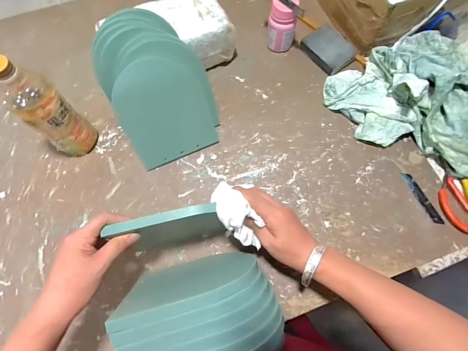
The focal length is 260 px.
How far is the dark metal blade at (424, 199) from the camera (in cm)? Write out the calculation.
Opposite edges: (404, 173), (440, 224)
True size ≈ 10.8 cm
Size in the image = sqrt((440 - 404)^2 + (224 - 173)^2) = 62 px
Distance = focal length * true size / size in the image = 260 * 10.8 / 62 = 45.3 cm
